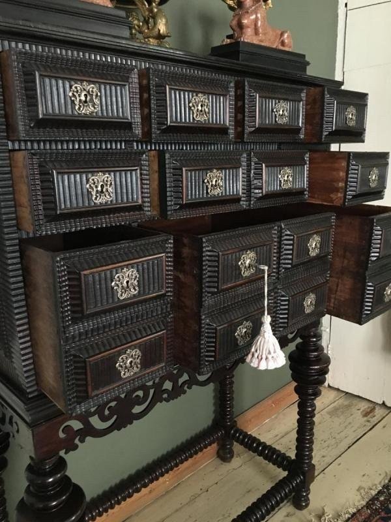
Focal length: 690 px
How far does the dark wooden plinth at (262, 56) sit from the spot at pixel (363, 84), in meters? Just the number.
1.217
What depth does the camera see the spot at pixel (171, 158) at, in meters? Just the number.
1.413
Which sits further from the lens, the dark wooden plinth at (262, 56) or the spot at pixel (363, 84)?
spot at pixel (363, 84)
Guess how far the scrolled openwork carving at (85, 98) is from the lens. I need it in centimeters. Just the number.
128.5
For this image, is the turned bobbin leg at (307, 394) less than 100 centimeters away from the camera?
no
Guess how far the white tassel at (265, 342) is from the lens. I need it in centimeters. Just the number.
157.6
